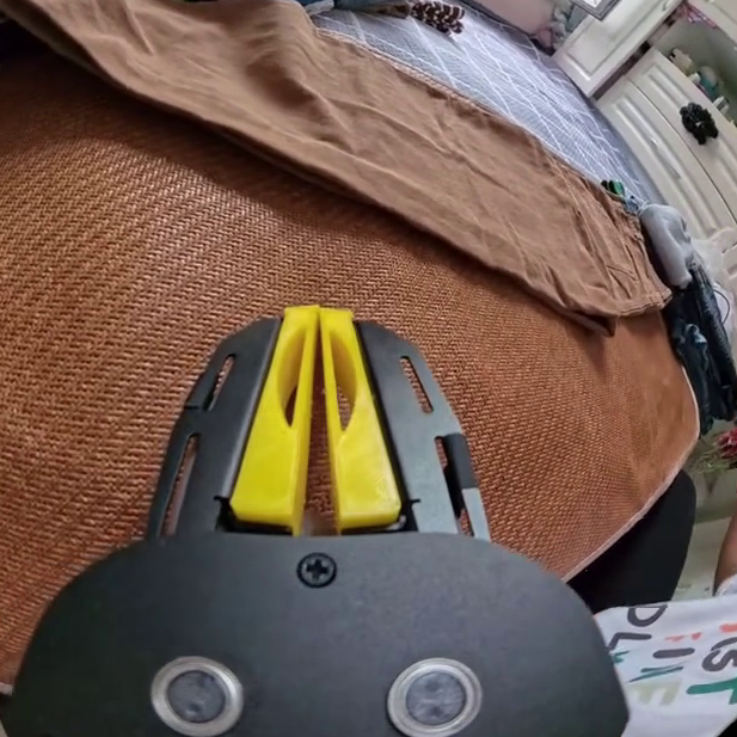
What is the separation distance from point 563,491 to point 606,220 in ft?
3.121

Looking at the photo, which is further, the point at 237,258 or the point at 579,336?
the point at 579,336

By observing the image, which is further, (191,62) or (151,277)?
(191,62)

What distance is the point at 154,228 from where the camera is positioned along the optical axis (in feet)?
0.671

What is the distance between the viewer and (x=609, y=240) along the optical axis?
2.643ft

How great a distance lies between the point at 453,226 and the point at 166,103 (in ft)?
1.139

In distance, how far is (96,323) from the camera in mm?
173

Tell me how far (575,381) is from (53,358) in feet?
1.846

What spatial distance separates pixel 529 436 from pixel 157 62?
24.24 inches

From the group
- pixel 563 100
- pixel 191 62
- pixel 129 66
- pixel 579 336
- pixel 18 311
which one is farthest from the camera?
pixel 563 100

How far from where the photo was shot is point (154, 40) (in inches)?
9.13

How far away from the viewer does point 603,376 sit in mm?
492

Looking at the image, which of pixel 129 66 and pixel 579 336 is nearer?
pixel 129 66

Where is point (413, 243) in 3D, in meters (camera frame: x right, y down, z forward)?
(0.050, -0.130, 0.338)

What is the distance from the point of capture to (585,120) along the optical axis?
5.307 feet

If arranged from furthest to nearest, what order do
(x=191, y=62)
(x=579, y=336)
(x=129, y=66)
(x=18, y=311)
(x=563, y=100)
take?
(x=563, y=100), (x=579, y=336), (x=191, y=62), (x=129, y=66), (x=18, y=311)

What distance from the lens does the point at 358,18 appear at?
0.565 metres

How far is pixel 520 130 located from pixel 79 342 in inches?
39.76

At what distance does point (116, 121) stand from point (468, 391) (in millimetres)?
435

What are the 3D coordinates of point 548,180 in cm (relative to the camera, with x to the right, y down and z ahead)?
(48.5, -45.5, 72.0)

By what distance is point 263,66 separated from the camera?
12.35 inches

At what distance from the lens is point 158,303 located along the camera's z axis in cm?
19.6

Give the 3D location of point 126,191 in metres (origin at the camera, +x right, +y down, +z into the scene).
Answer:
(-0.193, -0.136, 0.198)
